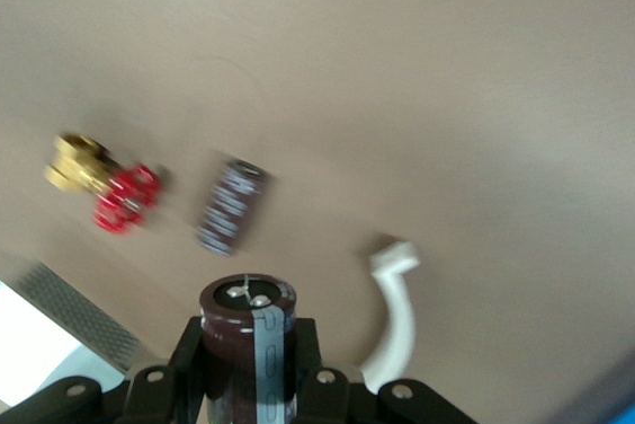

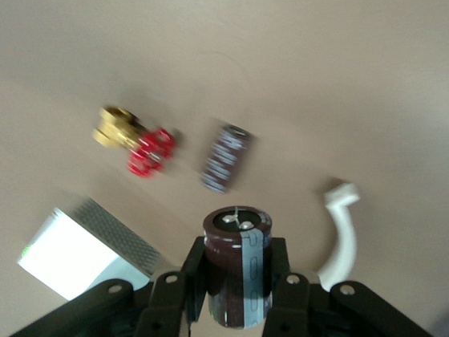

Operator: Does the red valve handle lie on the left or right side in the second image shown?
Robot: left
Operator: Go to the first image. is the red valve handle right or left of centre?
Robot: left
